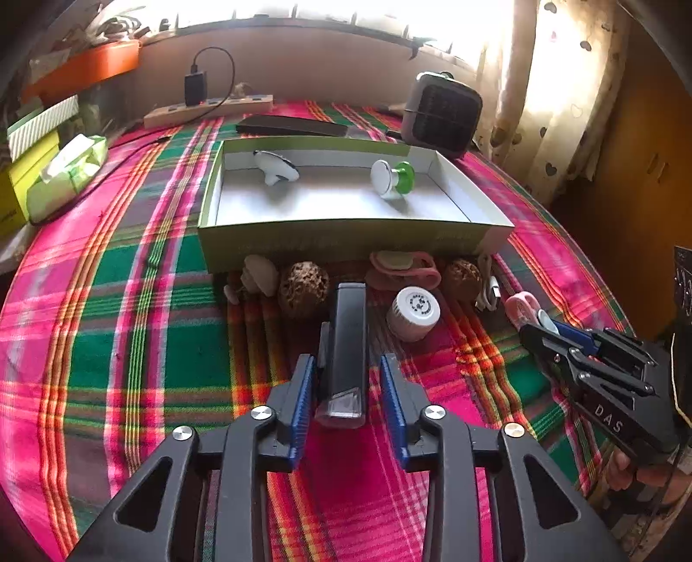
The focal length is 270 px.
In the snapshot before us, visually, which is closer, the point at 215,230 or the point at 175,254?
the point at 215,230

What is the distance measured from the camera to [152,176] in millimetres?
213

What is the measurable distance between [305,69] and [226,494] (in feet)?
2.270

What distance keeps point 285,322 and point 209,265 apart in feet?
0.194

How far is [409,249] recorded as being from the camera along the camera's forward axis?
18.1 centimetres

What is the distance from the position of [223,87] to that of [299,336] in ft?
2.032

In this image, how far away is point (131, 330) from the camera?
4.59 inches

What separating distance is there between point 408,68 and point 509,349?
0.693 meters

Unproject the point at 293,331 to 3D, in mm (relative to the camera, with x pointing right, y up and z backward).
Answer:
(-28, -20, -139)

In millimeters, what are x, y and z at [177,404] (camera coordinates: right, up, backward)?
(-80, -53, -102)

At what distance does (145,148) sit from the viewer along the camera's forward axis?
10.20 inches

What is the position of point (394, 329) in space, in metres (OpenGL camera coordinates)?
(0.027, -0.020, -0.147)

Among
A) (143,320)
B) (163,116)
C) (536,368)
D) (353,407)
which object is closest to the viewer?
(353,407)

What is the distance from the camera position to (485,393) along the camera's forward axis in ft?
0.436

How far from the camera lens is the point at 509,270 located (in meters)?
0.213

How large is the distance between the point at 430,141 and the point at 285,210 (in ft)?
0.940

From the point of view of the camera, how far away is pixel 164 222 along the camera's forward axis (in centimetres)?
17.4

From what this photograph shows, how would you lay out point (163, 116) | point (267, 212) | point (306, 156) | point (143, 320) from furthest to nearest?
point (163, 116) → point (306, 156) → point (267, 212) → point (143, 320)

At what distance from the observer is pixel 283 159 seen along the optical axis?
0.635ft

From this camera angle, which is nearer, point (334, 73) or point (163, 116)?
point (163, 116)

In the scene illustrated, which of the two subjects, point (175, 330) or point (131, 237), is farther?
point (131, 237)

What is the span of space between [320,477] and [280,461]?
0.152 feet

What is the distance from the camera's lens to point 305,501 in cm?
8.7
